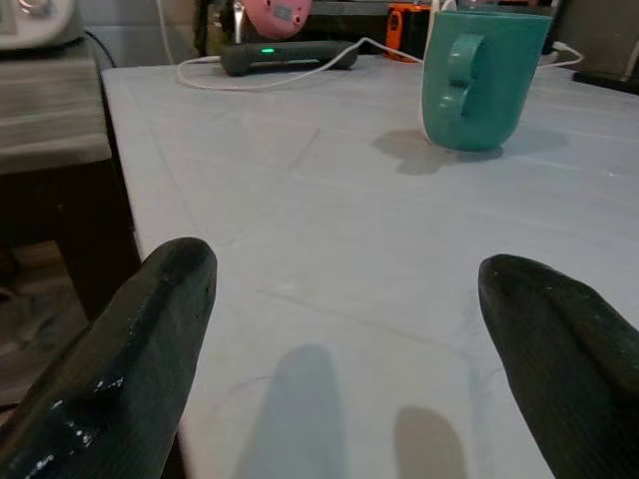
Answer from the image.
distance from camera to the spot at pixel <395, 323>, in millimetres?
Approx. 157 mm.

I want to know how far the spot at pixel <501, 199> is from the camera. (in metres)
Approx. 0.251 m.

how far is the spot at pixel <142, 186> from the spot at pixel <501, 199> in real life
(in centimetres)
Approx. 22.5 cm.

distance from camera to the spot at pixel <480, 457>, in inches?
Approx. 4.4 in.

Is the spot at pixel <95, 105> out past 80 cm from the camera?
No.

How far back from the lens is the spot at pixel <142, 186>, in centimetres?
Approx. 25.5 cm.

